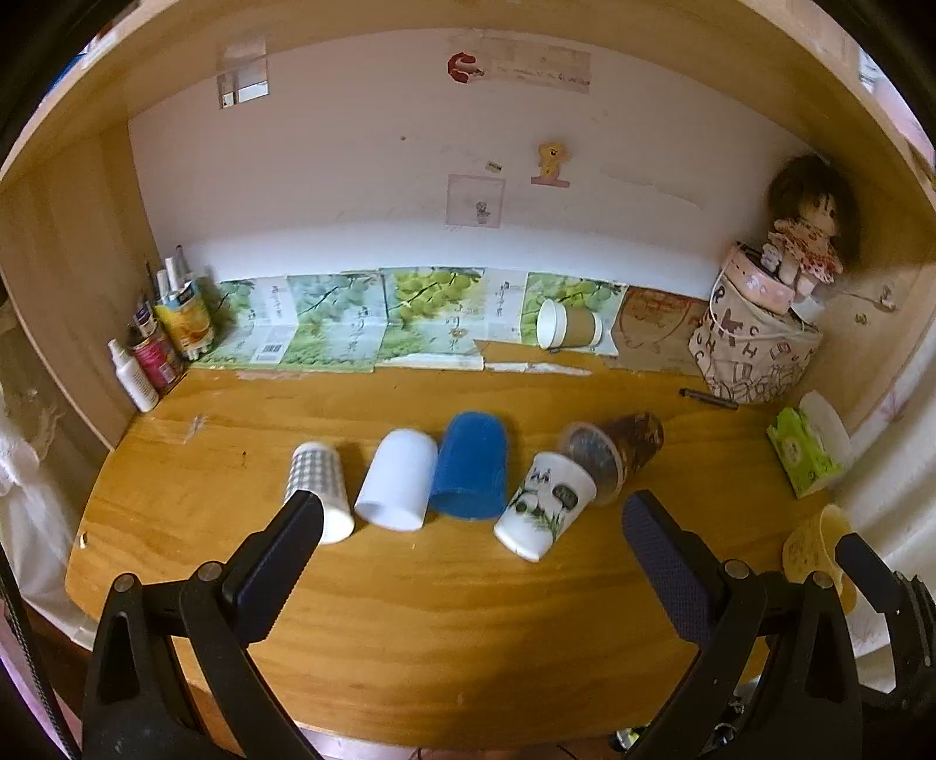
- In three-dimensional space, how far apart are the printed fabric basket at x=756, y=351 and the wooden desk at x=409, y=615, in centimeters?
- About 55.1cm.
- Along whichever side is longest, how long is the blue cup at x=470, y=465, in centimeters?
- 11.2cm end to end.
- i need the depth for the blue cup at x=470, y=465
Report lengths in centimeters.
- Depth: 32.8cm.
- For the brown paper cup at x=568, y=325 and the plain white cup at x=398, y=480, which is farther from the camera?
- Looks like the brown paper cup.
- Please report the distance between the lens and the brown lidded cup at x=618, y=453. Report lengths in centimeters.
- About 31.7cm.
